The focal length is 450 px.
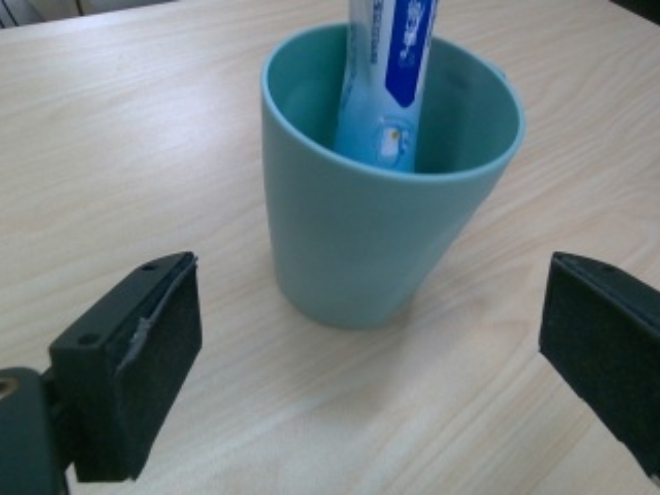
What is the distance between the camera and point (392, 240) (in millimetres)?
142

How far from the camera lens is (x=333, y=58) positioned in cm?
17.3

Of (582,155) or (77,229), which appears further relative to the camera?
(582,155)

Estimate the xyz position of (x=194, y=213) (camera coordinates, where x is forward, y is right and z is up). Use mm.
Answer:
(231, -70, 18)

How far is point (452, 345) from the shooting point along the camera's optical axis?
0.205m

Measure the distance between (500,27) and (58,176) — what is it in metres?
0.396

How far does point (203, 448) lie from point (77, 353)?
0.389ft

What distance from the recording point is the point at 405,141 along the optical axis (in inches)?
5.78

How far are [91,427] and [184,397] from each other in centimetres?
11.6

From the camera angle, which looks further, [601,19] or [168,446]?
[601,19]

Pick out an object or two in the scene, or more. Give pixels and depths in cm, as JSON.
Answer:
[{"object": "teal cup", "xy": [382, 186], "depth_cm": 12.2}]

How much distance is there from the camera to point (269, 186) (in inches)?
6.20

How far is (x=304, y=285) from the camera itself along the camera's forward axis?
0.184m

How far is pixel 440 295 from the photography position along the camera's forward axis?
8.70 inches

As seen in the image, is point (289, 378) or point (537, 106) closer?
point (289, 378)

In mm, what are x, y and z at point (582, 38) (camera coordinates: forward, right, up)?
(432, 245, 203)

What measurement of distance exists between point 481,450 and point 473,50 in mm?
332

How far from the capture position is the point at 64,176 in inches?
9.25
